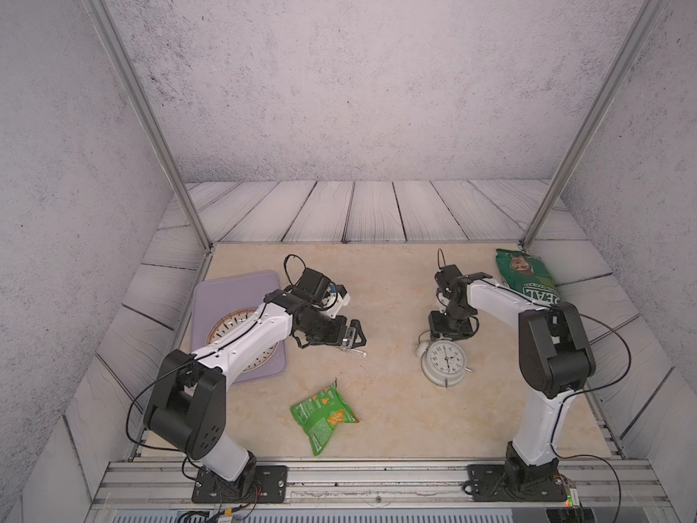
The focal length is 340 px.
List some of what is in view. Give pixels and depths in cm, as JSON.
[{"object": "aluminium front rail", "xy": [591, 484], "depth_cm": 75.4}]
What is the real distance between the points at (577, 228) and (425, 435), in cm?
74.1
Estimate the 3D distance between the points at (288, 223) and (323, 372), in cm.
54.4
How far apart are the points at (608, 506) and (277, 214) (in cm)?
115.8
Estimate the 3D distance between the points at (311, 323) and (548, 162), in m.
0.871
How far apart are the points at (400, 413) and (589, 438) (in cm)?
45.1
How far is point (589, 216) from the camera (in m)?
0.954
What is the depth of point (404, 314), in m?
1.043
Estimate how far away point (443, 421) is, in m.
0.839
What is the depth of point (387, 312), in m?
1.043
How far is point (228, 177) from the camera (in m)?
1.071
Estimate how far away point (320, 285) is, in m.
0.715
